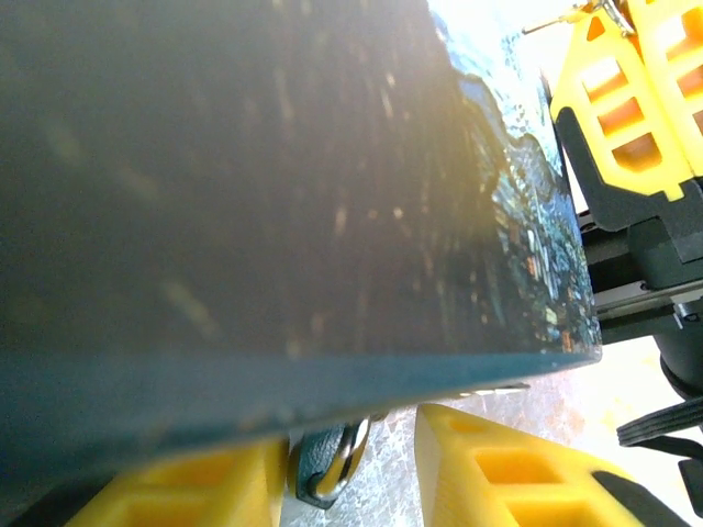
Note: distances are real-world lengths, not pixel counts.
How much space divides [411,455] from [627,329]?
90 millimetres

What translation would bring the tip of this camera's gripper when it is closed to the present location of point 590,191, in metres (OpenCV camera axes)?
(0.070, -0.056, 0.032)

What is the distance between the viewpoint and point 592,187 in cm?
12.5

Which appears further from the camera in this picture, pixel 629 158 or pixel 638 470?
pixel 638 470

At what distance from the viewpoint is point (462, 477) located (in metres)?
0.062

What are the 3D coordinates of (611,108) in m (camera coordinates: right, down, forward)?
(0.074, -0.044, 0.120)

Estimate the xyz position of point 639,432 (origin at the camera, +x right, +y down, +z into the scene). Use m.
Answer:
(0.112, 0.064, 0.163)

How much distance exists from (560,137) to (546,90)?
0.049ft

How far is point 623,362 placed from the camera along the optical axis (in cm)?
56.3

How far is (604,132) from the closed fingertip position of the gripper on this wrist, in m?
0.106

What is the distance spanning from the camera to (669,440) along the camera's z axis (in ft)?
0.541

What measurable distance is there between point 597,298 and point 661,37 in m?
0.076

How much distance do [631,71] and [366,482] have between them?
0.475 feet

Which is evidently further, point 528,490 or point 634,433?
point 634,433

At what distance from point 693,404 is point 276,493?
145mm

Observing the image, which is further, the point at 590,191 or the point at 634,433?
the point at 634,433

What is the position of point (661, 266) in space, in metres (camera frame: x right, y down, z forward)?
(0.088, 0.000, 0.119)

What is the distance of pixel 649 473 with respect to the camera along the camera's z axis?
509mm

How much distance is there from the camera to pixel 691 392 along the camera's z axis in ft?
0.486

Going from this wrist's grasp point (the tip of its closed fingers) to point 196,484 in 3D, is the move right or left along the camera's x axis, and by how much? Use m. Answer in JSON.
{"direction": "left", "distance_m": 0.023}

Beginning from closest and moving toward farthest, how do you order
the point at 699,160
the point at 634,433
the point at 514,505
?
the point at 514,505 < the point at 699,160 < the point at 634,433

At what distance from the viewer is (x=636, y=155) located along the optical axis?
120 mm

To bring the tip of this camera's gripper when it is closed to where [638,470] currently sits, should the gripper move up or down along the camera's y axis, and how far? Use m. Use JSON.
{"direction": "down", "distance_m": 0.213}

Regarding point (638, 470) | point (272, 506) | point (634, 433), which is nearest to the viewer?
point (272, 506)

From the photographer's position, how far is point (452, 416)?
0.083 m

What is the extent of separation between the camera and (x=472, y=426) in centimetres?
7.9

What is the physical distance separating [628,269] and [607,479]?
0.102 meters
